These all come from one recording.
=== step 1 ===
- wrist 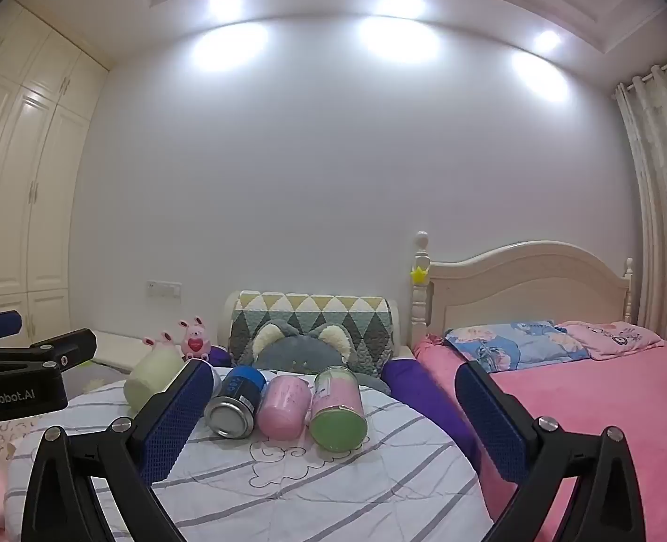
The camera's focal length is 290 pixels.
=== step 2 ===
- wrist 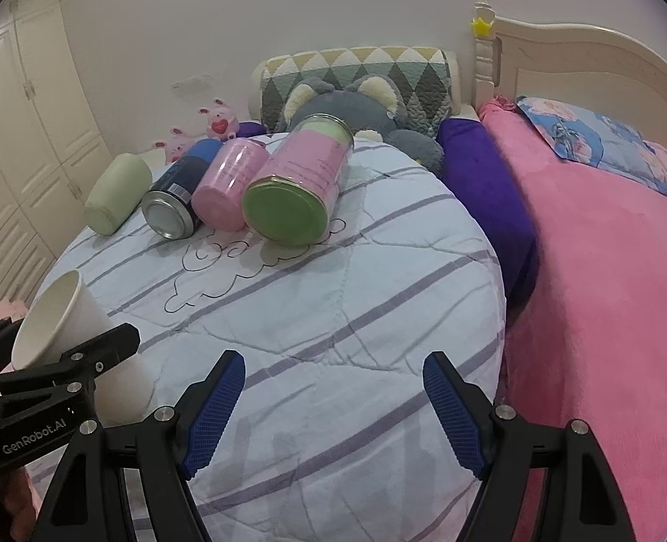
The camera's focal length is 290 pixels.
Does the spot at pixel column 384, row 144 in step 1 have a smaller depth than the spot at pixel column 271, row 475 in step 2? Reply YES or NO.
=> NO
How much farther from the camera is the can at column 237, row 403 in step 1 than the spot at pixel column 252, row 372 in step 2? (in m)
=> 0.15
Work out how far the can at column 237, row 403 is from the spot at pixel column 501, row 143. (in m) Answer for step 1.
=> 1.61
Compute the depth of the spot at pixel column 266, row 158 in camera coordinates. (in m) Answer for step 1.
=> 1.29
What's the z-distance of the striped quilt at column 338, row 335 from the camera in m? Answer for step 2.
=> 0.16
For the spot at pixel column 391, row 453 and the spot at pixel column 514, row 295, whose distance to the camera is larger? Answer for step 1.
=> spot at pixel column 514, row 295
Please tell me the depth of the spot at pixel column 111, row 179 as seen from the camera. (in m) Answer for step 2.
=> 0.29
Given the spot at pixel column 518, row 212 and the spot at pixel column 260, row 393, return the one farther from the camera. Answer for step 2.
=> spot at pixel column 518, row 212
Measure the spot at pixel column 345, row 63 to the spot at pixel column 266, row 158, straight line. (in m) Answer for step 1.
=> 0.68
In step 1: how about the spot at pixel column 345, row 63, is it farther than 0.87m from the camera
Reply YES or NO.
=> YES
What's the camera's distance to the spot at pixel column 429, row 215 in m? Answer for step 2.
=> 0.23
